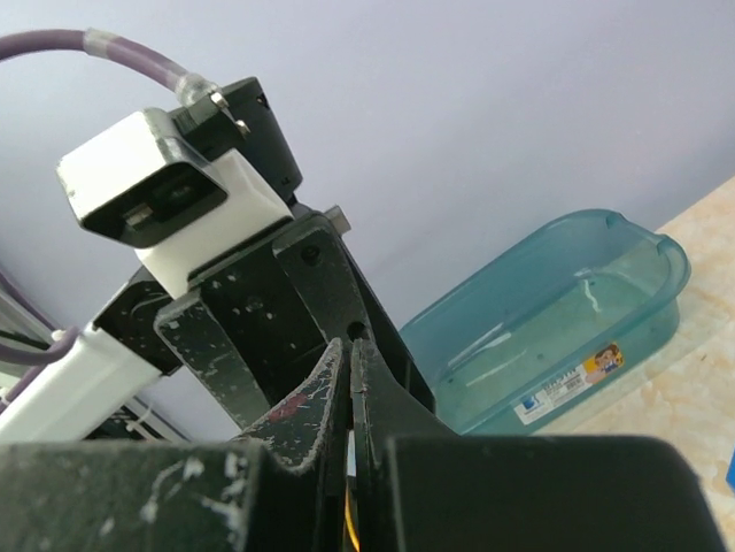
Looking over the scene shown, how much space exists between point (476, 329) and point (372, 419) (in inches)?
25.77

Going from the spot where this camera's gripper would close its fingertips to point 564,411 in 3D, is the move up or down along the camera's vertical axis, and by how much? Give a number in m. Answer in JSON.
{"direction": "down", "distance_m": 0.127}

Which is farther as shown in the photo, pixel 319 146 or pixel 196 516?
pixel 319 146

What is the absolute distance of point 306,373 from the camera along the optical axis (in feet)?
0.652

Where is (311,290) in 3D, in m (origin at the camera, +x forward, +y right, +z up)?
(0.181, -0.020, -0.005)

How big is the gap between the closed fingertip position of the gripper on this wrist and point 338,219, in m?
0.066

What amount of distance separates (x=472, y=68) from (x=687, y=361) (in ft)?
1.356

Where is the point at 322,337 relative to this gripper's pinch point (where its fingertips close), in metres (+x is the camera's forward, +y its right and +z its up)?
(0.047, -0.014, -0.003)

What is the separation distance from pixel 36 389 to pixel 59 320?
0.354m

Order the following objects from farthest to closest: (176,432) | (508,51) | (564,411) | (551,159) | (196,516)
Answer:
1. (176,432)
2. (551,159)
3. (508,51)
4. (564,411)
5. (196,516)

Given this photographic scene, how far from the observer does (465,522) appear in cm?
3.0

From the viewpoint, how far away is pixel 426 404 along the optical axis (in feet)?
0.724

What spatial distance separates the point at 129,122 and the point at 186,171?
0.091 feet

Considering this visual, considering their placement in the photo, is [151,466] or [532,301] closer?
[151,466]

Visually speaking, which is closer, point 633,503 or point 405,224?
point 633,503

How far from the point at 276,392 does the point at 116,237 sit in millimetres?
81

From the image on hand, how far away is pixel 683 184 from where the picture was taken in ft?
2.351

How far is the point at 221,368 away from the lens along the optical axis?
0.184 metres

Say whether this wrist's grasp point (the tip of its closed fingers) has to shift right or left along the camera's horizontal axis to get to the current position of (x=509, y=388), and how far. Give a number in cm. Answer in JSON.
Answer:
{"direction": "right", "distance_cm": 18.5}

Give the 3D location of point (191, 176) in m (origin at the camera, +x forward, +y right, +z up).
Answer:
(0.161, -0.057, 0.032)

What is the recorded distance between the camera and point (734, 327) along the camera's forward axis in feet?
1.654

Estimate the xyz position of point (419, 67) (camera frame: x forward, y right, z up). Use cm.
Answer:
(60.5, 6.4, 25.4)

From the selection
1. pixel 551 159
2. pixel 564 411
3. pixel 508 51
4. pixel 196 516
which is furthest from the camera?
pixel 551 159

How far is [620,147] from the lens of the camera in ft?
2.238

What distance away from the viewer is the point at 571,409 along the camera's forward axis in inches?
21.44

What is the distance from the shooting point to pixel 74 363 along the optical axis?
12.72 inches

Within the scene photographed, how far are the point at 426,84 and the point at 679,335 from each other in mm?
410
